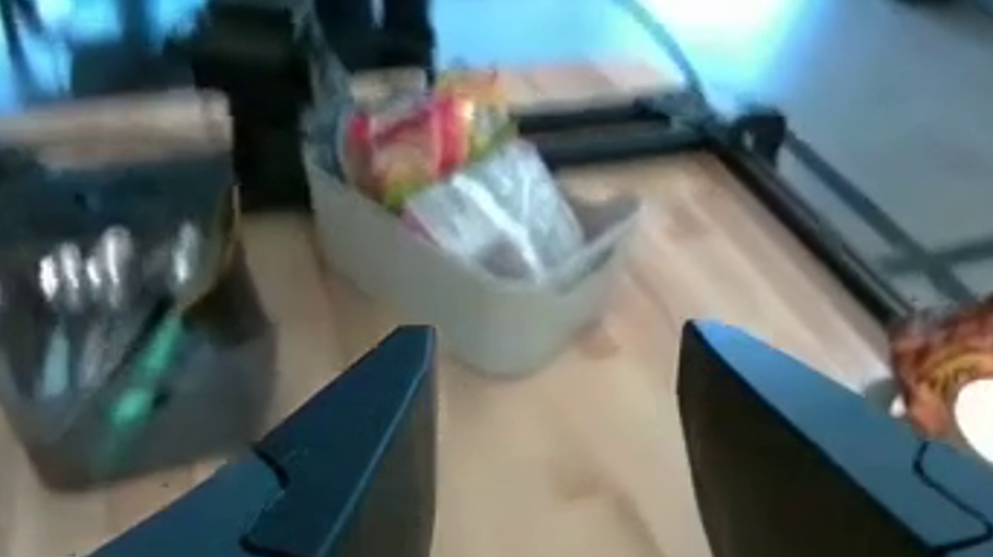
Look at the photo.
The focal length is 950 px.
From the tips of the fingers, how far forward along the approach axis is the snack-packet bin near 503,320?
15.3 in
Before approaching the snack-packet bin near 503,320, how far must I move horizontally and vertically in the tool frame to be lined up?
left 0.1 in, down 7.5 in
